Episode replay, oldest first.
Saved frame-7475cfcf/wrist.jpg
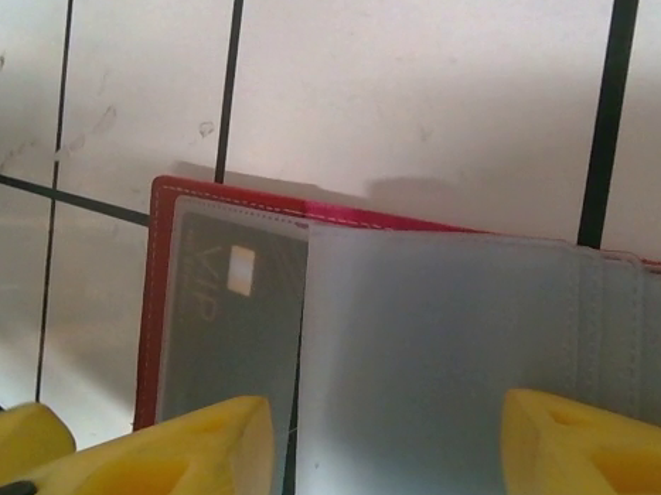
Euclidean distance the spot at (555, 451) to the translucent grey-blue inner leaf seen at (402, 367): 4 cm
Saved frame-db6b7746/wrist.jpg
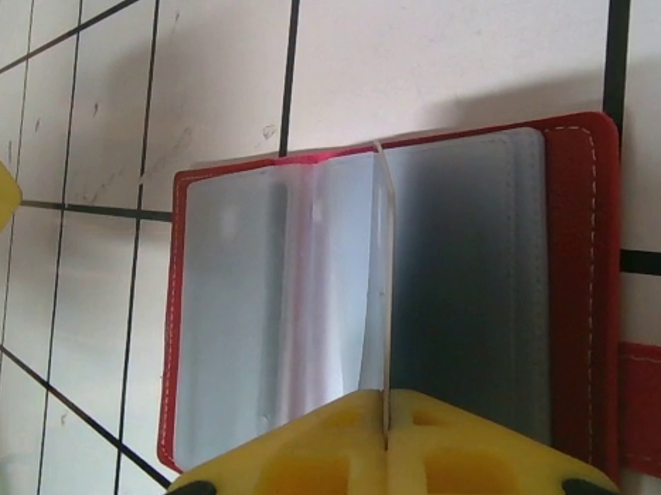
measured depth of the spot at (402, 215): 12 cm
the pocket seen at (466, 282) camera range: 11 cm
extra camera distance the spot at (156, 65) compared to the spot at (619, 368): 15 cm
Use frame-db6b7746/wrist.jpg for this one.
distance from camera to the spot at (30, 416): 35 cm
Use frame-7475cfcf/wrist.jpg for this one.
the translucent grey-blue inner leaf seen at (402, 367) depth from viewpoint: 11 cm
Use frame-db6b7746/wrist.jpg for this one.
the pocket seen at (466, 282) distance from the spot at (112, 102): 22 cm
